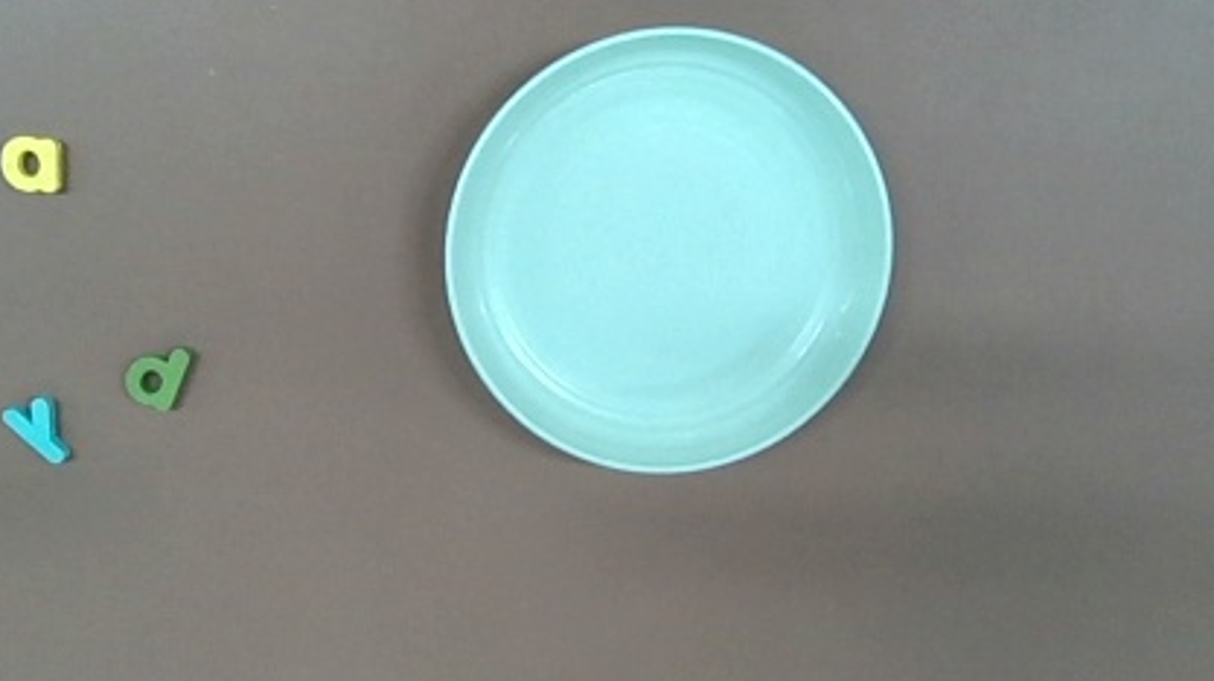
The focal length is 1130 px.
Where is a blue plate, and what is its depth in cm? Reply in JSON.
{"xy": [668, 245], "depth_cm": 51.9}
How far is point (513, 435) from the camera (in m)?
0.547
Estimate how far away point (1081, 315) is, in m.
0.534
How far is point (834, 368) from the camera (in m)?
0.516
